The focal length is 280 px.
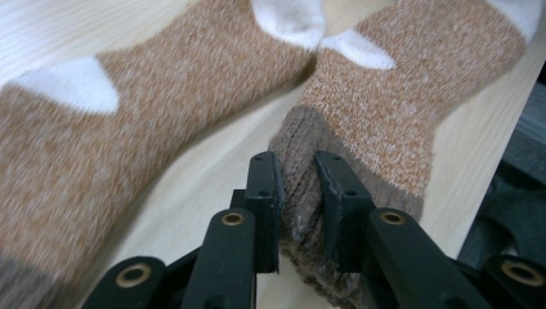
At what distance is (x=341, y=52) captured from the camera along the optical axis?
0.195 meters

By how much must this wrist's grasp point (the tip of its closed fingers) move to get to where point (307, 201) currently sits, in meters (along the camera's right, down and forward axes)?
(0.002, 0.011, -0.011)

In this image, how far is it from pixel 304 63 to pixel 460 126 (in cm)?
12.0

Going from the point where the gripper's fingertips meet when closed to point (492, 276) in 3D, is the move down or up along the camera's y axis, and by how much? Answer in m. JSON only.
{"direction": "down", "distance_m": 0.019}

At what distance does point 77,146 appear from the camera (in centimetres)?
15.1

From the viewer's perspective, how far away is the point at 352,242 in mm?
80

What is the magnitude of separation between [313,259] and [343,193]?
1.10 inches

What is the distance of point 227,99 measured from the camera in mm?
178

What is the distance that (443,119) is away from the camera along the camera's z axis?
195 millimetres

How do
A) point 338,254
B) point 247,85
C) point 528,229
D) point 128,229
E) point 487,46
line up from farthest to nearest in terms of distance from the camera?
point 528,229 > point 487,46 > point 247,85 > point 128,229 > point 338,254

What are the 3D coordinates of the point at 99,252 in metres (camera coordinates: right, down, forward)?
(-0.086, 0.049, 0.138)

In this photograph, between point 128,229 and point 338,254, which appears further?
point 128,229

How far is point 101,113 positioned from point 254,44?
0.356 feet

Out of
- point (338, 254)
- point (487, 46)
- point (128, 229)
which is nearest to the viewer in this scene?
point (338, 254)

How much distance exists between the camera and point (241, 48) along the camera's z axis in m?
0.193

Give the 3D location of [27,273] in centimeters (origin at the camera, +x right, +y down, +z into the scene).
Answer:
(-10.8, 5.3, 12.2)

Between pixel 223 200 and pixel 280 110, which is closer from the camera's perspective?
pixel 223 200

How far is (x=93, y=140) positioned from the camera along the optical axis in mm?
153

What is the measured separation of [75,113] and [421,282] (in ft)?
0.610

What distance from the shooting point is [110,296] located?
52mm

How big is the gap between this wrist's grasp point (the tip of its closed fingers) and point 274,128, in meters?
0.077

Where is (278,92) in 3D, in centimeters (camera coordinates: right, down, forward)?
(0.5, -4.4, 20.0)

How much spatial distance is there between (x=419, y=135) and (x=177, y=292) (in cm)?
16.3

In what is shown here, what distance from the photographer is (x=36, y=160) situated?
148 mm

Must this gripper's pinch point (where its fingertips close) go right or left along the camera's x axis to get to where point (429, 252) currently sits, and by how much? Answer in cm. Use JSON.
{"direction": "right", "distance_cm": 2.2}

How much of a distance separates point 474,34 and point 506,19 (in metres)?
0.034
